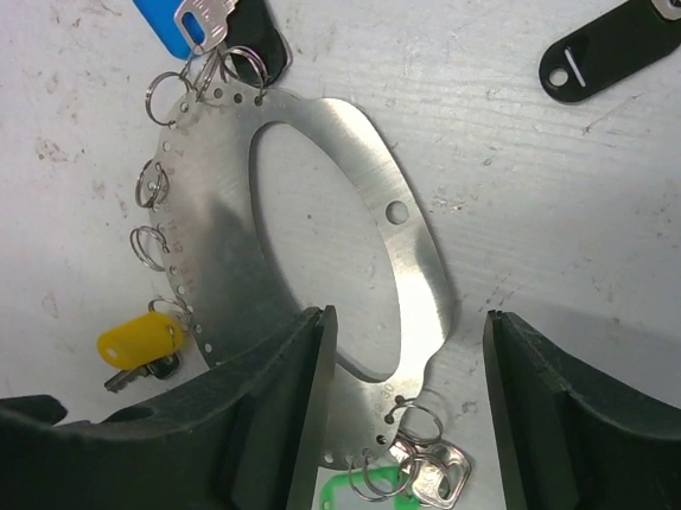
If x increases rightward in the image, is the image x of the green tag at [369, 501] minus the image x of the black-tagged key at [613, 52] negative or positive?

Negative

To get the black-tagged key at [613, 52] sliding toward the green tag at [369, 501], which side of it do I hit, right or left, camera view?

Right

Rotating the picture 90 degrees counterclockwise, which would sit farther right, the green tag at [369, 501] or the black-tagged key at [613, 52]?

The green tag

